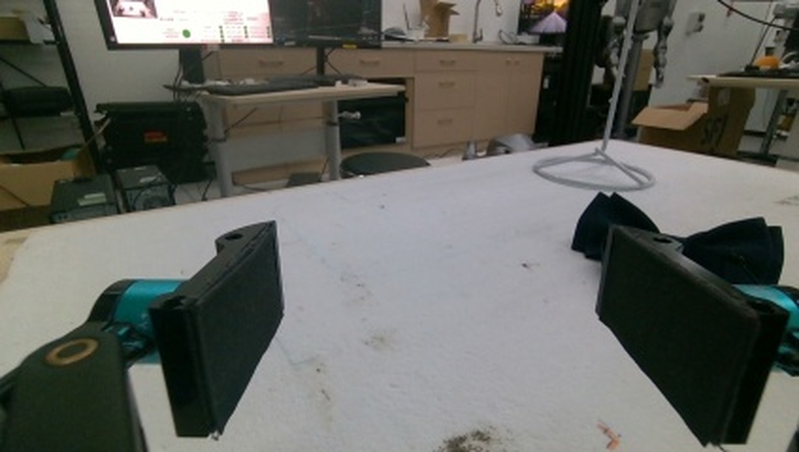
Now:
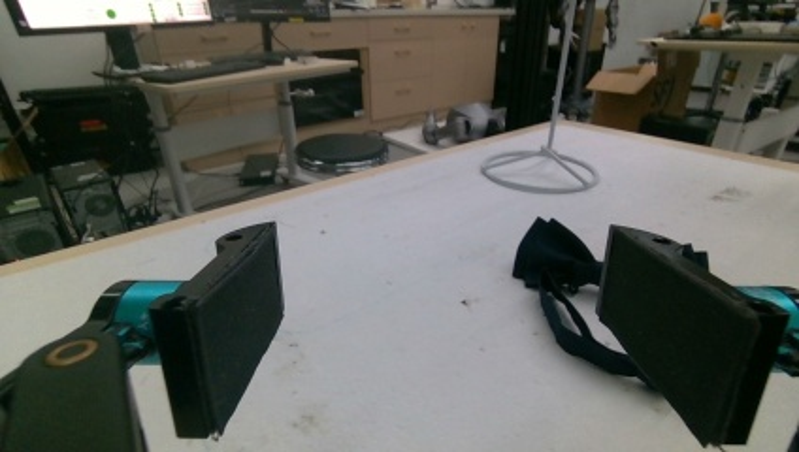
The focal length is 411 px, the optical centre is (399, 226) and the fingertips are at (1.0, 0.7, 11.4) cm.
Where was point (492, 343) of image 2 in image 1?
[554, 297]
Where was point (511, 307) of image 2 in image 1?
[572, 272]
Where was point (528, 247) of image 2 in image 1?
[589, 220]
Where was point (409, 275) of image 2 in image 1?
[469, 242]
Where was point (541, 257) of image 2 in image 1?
[603, 228]
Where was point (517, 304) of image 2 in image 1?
[578, 270]
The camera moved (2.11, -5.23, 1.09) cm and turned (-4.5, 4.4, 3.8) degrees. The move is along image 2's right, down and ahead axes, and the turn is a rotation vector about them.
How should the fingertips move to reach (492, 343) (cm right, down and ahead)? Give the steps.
In image 1: (554, 297)
Lens distortion: small
Corrected for the turn = (554, 297) rotated by (4.5, -4.4, -3.8) degrees = (521, 254)
Parallax in y = 254 - 343 = -89 px
Pixels from centre = 254 - 226 = 28 px
Depth = (focal length * move down - pixels from centre * move ahead) / parallax = (411 * (-5.23) - 28 * 1.09) / (-89) = (-2149.53 - 30.52) / (-89) = -2180.05 / (-89) = 24.5 cm
Right of the camera = (x - centre x) * depth / focal length = (492 - 399) * 24.5 / 411 = 5.5 cm
Down from the camera = (y - centre y) * depth / focal length = (343 - 226) * 24.5 / 411 = 7.0 cm
Offset = (right, down, depth) - fingertips = (5.5, 7.0, 24.5) - (1.0, 0.7, 11.4) = (4.5, 6.3, 13.1) cm
Between the fingers? no
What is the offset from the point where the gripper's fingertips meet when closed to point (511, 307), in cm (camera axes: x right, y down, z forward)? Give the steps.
In image 1: (572, 272)
Lens distortion: small
Corrected for the turn = (572, 272) rotated by (4.5, -4.4, -3.8) degrees = (537, 229)
Parallax in y = 229 - 307 = -78 px
Pixels from centre = 229 - 226 = 3 px
Depth = (focal length * move down - pixels from centre * move ahead) / parallax = (411 * (-5.23) - 3 * 1.09) / (-78) = (-2149.53 - 3.27) / (-78) = -2152.8 / (-78) = 27.6 cm
Right of the camera = (x - centre x) * depth / focal length = (511 - 399) * 27.6 / 411 = 7.5 cm
Down from the camera = (y - centre y) * depth / focal length = (307 - 226) * 27.6 / 411 = 5.4 cm
Offset = (right, down, depth) - fingertips = (7.5, 5.4, 27.6) - (1.0, 0.7, 11.4) = (6.5, 4.7, 16.2) cm
Between the fingers? no
